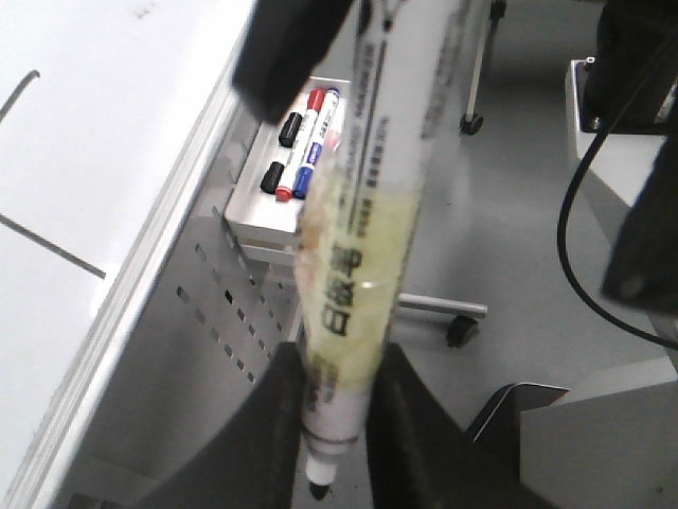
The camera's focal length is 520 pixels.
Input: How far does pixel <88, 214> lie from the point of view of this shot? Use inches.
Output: 10.8 inches.
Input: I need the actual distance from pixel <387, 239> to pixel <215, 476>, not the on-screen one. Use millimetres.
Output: 40 millimetres.
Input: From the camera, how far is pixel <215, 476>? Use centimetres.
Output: 6.6 centimetres.
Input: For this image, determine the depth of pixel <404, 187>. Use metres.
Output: 0.076 metres.
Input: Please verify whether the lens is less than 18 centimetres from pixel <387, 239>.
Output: Yes.
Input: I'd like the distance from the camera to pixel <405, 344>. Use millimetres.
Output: 1137 millimetres.
